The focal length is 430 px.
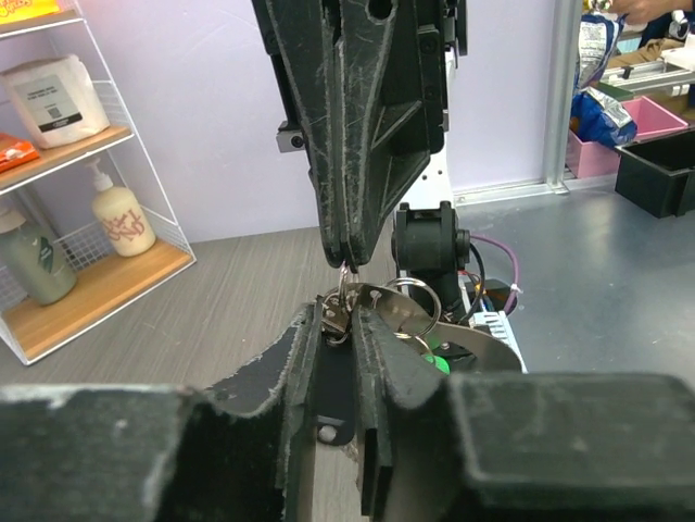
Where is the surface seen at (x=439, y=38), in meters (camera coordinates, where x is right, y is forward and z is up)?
(0.035, 0.162, 0.086)

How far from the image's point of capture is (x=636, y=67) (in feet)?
3.725

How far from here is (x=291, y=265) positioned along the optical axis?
721mm

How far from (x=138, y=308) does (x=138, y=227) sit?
18.1cm

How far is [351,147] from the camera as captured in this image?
13.0cm

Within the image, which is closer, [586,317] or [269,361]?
[269,361]

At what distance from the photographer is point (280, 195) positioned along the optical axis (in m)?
0.820

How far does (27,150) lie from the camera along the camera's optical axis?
1.969ft

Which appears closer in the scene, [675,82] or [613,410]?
[613,410]

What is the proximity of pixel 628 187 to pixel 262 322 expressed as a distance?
24.16 inches

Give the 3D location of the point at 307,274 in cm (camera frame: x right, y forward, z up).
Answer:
(-6.6, 69.5, -1.8)

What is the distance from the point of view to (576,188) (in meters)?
0.749

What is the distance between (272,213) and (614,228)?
1.939 feet

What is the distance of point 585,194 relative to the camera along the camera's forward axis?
0.730 m

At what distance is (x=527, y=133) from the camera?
74.7 centimetres

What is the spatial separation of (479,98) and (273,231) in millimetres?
457

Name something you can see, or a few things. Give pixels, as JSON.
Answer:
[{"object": "thin metal keyring", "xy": [409, 297]}]

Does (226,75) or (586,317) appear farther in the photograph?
(226,75)
